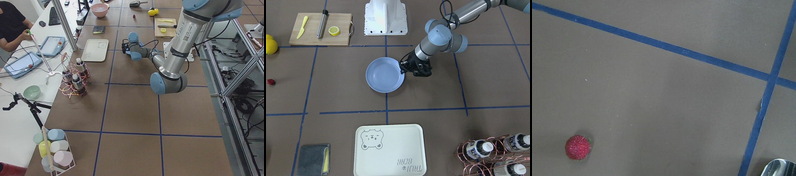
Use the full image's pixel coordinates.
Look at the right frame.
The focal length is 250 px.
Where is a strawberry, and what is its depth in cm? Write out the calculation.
Pixel: (578, 147)
Opposite edges: (578, 135), (578, 159)
Size in the image = 159 − 135 = 24 px
Actual size ≈ 3.2 cm
Distance from the camera = focal length × actual size ÷ size in the image = 250 × 3.2 ÷ 24 = 33.3 cm
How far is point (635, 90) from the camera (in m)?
0.344
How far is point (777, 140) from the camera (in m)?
0.319
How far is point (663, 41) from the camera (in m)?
0.347
